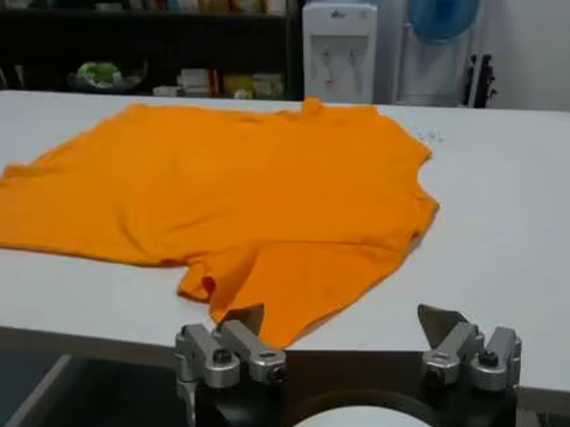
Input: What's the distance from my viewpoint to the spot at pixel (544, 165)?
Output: 0.5 meters
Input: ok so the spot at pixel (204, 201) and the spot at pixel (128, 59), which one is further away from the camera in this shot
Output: The spot at pixel (128, 59)
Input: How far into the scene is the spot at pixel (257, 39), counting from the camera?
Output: 2.0 meters
